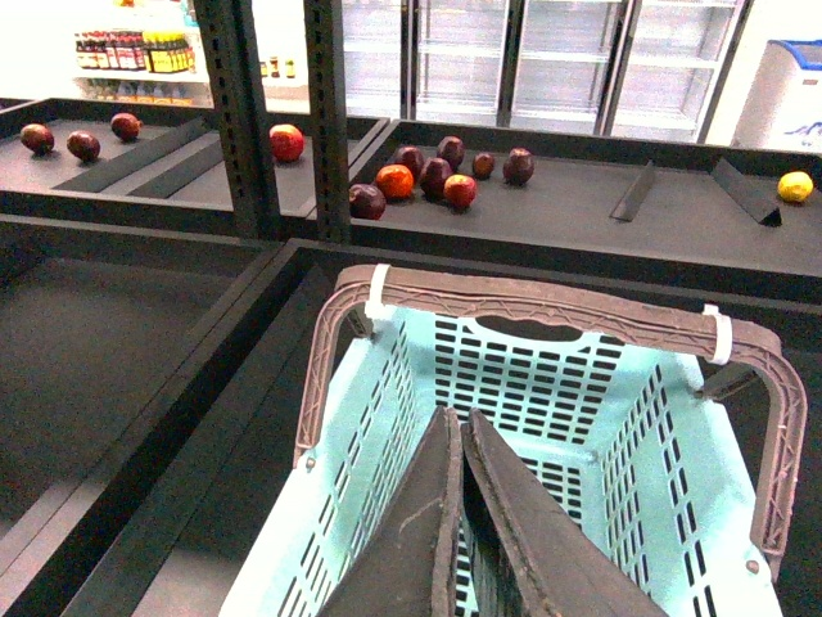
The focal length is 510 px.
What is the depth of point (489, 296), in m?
0.30
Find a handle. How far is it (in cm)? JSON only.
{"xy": [640, 324], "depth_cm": 28.8}
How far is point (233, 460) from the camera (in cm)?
55.1
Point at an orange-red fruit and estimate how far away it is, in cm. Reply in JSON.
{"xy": [394, 179], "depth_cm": 116.0}
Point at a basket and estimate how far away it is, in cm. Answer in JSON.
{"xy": [606, 417], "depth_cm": 53.4}
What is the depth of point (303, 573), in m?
0.32
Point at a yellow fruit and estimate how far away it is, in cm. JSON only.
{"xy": [794, 189], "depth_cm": 123.6}
